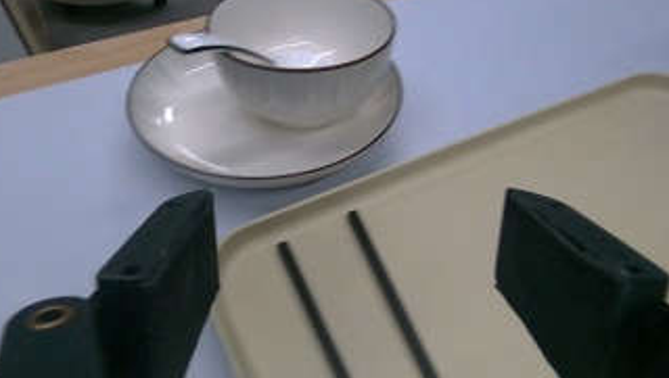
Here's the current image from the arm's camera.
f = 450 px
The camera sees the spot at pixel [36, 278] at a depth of 0.22 metres.
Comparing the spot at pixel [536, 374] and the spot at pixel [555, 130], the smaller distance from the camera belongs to the spot at pixel [536, 374].
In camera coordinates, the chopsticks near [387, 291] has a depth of 0.23 metres.
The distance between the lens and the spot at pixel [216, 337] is 0.21 metres.
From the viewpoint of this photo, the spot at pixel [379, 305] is 0.22 metres away.
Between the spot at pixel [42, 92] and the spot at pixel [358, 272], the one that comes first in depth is the spot at pixel [358, 272].
